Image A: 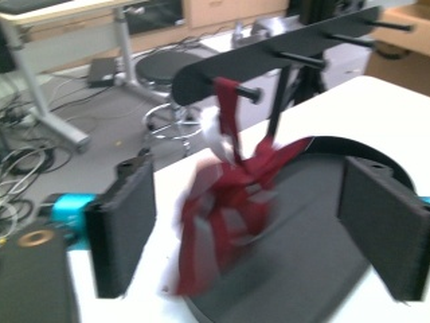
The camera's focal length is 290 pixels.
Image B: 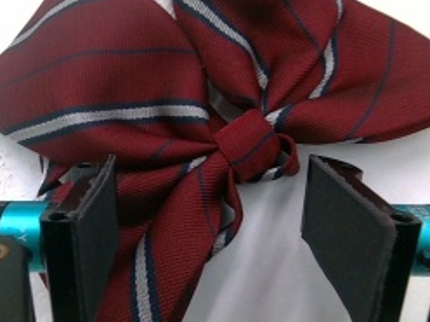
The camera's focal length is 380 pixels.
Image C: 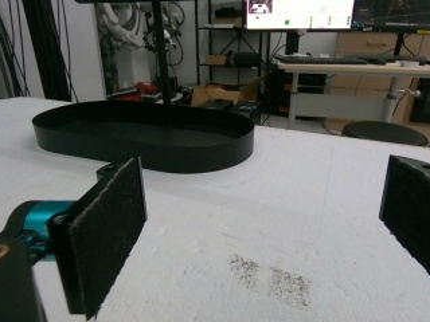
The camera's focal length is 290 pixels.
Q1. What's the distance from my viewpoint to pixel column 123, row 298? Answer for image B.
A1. 8.6 cm

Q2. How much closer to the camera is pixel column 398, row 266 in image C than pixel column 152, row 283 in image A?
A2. 9.2 cm

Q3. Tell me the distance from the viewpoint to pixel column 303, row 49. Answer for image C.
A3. 297.4 cm

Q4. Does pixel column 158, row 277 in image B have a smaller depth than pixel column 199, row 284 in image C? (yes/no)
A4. yes

